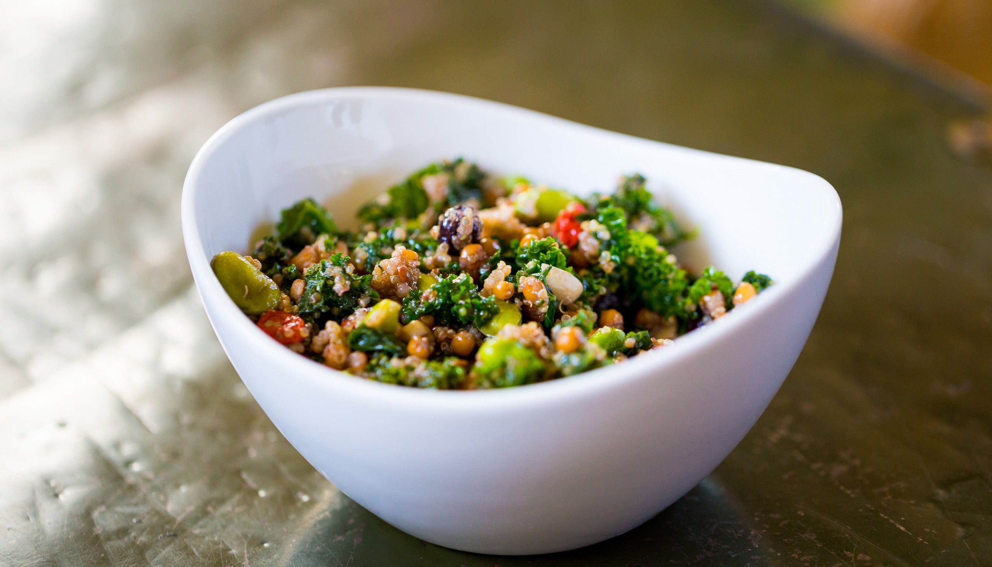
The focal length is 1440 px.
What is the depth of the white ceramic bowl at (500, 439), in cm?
32.2
